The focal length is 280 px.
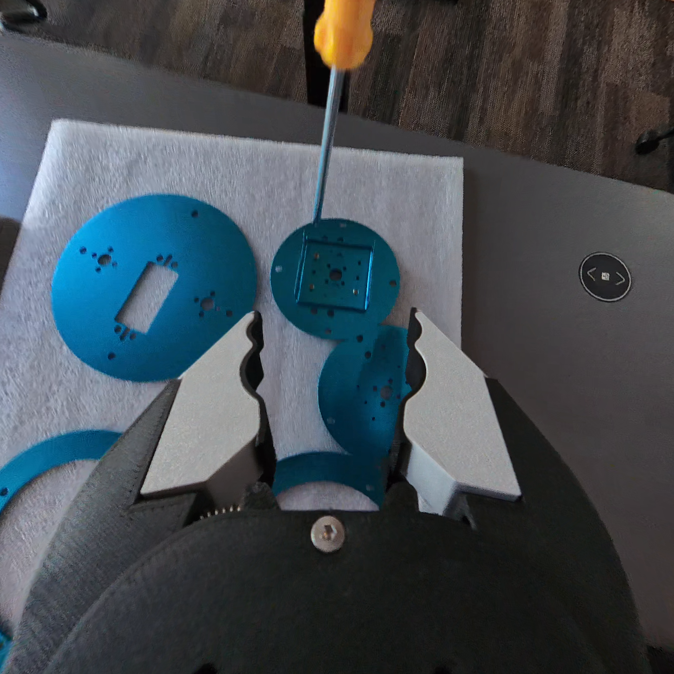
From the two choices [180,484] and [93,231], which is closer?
[180,484]

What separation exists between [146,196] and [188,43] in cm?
139.9

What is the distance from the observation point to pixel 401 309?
6.97 inches

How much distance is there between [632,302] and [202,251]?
280mm

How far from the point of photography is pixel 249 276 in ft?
0.57

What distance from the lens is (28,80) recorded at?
201 mm

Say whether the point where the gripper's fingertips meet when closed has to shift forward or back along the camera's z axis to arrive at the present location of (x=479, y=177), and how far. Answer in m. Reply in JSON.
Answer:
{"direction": "forward", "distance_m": 0.045}

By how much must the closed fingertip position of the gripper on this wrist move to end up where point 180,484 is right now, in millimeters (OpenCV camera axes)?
(-34, 47, -91)

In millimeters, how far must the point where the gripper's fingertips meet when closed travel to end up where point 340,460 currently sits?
83

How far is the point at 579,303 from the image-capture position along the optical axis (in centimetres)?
18.4

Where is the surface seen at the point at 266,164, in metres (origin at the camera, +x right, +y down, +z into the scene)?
(-0.048, -0.117, 0.192)

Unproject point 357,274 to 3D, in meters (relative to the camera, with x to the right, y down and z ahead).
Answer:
(0.013, -0.039, 0.176)

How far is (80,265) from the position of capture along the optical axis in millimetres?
173

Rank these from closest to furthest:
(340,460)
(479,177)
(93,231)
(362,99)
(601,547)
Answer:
1. (601,547)
2. (340,460)
3. (93,231)
4. (479,177)
5. (362,99)

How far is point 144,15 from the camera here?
1.07 meters

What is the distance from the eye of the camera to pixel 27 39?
206 mm

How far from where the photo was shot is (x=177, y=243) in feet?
0.58

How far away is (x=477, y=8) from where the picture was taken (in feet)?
3.75

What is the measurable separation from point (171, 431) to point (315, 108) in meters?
0.23

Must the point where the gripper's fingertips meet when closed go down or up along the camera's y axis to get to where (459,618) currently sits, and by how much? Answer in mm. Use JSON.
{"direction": "down", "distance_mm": 55}

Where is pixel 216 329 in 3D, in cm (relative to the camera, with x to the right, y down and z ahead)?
(-7.2, -0.4, 16.9)

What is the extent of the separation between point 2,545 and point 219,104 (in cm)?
29.3

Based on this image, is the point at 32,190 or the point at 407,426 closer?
the point at 407,426

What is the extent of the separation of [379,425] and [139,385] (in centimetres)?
14.0

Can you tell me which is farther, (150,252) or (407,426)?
(150,252)

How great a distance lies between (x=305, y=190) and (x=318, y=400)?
5.41 inches

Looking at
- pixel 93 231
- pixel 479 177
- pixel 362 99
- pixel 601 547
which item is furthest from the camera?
pixel 362 99
